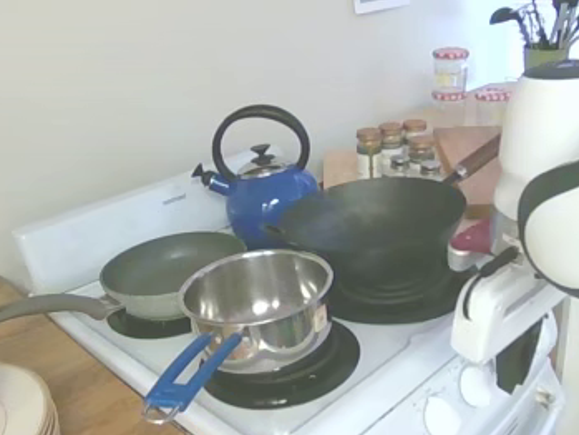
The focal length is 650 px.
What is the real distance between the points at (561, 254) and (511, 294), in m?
0.14
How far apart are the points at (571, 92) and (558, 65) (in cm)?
4.3
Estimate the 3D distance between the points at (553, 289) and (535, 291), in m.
0.03
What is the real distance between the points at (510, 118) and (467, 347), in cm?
20.4
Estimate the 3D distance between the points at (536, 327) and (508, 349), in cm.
3.6
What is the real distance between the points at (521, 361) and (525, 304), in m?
0.09
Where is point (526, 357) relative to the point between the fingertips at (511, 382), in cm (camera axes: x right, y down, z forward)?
0.8, -3.3, -2.6
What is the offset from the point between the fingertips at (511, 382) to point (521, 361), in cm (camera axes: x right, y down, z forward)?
0.0, -3.1, -3.2
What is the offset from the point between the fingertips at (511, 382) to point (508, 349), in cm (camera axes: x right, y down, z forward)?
-1.5, -4.4, -3.9
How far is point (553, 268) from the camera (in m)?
0.44
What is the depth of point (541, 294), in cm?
61.7
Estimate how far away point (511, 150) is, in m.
0.55
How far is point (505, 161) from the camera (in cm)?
55.9
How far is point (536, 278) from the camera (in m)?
0.59
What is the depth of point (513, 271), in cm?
58.1
